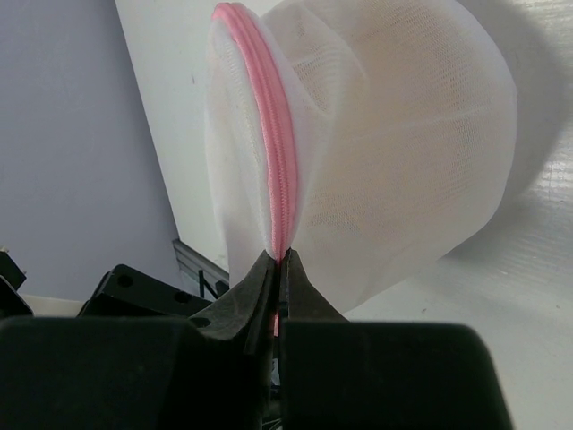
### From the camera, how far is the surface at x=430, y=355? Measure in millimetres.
32 mm or so.

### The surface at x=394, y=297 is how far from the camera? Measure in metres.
I'd say 0.316 m.

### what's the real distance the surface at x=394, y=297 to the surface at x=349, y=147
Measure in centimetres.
approx 17.0 cm

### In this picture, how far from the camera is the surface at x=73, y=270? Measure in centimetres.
Its depth is about 65.1 cm.

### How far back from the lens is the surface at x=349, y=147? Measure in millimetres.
I'd say 205 mm.

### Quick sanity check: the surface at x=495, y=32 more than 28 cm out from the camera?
No.

